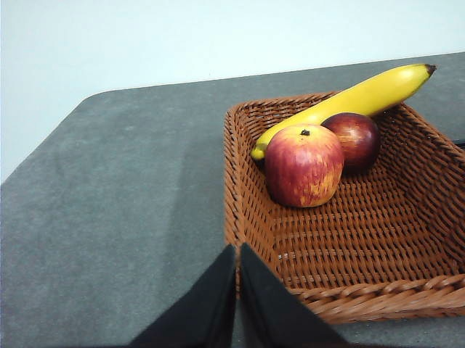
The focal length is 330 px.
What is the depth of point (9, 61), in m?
0.64
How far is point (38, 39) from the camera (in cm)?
62.9
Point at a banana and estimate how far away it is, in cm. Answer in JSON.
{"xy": [388, 88], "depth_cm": 33.7}
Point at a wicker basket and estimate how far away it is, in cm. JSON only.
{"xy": [373, 254], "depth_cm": 25.7}
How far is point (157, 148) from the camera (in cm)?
45.8
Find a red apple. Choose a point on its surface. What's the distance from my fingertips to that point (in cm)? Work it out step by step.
Where the fingertips would meet: pixel (240, 253), depth ≈ 12.3 cm
Red apple: pixel (304, 159), depth ≈ 26.9 cm
Forward = object depth - fingertip depth = 26.9 - 12.3 = 14.6 cm
Right of the fingertips ≈ 5.3 cm
Down from the fingertips ≈ -4.2 cm
Distance = sqrt(forward^2 + right^2 + down^2) = sqrt(14.6^2 + 5.3^2 + (-4.2)^2) = 16.1 cm
